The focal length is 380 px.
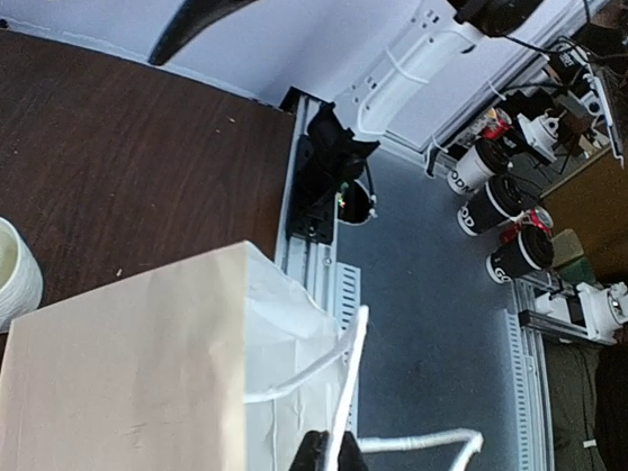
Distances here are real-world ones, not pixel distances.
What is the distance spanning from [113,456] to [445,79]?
0.701 meters

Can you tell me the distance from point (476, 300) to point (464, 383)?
0.162 m

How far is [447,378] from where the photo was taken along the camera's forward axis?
0.516 m

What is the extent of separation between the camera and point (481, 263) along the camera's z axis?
0.683 metres

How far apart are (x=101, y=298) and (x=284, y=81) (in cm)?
57.6

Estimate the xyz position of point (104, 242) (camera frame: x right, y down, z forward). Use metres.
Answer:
(-0.247, 0.006, 0.400)

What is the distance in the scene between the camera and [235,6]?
0.175 metres

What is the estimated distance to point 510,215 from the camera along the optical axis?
2.068 feet

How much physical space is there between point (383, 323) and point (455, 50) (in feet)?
1.190

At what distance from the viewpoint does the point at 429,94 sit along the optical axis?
0.653 metres

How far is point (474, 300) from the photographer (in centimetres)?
62.2

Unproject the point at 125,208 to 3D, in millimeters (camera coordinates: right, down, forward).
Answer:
(-234, -35, 432)

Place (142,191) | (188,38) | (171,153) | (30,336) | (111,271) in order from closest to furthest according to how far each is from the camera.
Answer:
1. (188,38)
2. (30,336)
3. (111,271)
4. (142,191)
5. (171,153)

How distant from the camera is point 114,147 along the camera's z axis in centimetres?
46.4

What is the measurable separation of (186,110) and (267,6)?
0.710 ft

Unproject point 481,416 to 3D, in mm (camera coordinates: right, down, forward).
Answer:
(262, 283, 508)

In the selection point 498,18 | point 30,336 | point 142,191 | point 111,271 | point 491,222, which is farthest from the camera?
point 491,222

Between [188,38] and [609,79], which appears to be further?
[609,79]

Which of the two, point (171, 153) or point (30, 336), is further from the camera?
point (171, 153)

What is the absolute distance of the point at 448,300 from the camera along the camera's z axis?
59.4 centimetres

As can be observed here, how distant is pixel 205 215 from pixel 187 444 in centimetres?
37.4

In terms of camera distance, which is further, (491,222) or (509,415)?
(491,222)

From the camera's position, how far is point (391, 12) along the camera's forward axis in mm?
540
